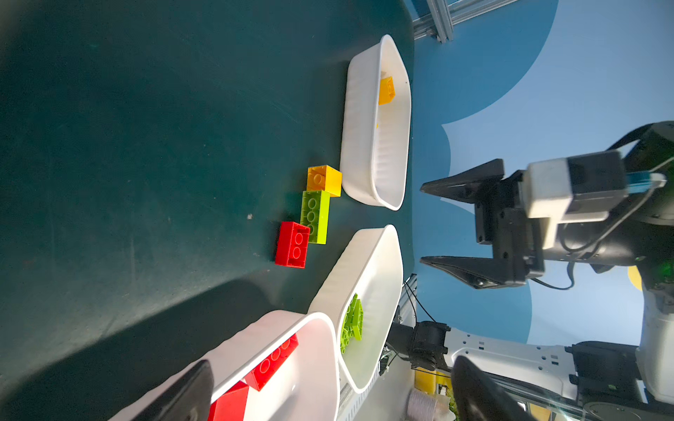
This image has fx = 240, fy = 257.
measured fingertip distance to the yellow lego at (324, 177) - 24 centimetres
